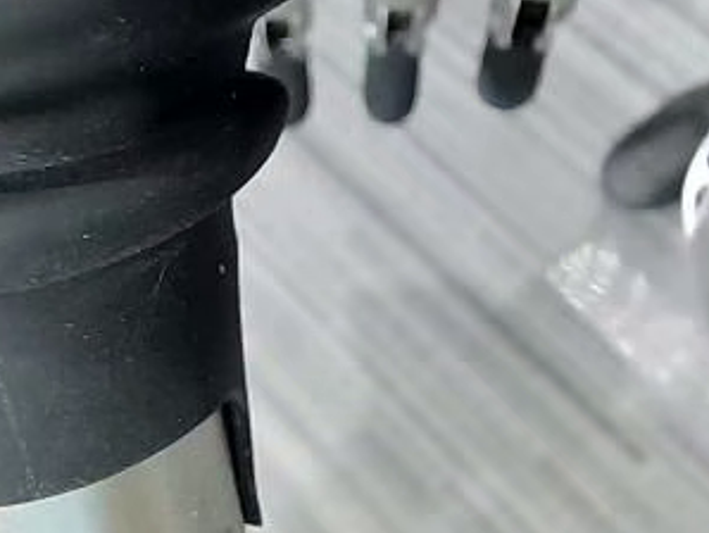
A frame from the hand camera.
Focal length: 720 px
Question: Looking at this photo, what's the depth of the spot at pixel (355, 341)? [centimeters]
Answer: around 62.6 centimeters

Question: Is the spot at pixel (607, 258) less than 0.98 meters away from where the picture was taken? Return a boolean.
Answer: true

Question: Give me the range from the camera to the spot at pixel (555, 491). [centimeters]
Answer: around 60.3 centimeters

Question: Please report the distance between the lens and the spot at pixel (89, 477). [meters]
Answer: around 0.069 meters

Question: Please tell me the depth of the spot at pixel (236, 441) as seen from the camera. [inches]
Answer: around 3.3 inches

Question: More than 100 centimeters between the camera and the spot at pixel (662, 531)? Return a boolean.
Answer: false

